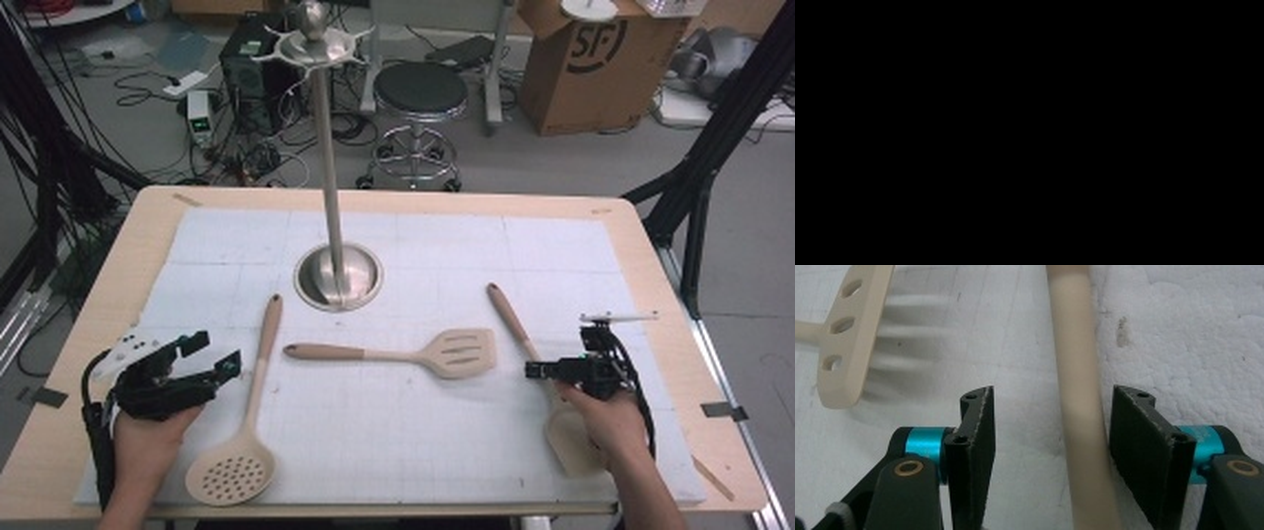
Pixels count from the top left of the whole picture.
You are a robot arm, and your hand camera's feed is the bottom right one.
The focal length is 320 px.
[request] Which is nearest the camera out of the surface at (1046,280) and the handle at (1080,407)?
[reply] handle at (1080,407)
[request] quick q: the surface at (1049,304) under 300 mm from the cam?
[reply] Yes
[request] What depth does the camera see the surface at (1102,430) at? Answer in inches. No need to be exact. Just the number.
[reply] 4
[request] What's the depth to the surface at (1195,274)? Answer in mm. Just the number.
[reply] 105
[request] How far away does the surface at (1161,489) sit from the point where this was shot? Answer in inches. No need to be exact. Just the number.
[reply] 3
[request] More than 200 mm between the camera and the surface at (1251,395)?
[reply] No
